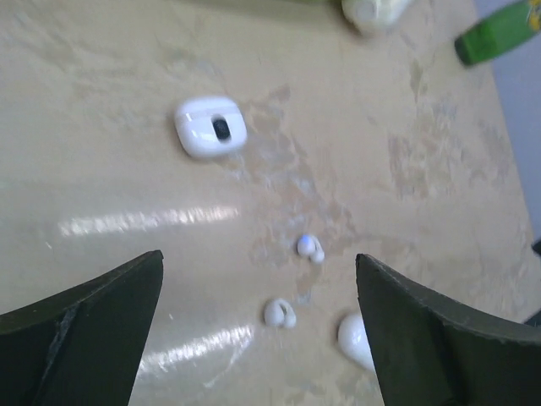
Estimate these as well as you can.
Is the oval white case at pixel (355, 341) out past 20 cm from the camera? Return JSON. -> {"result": true}
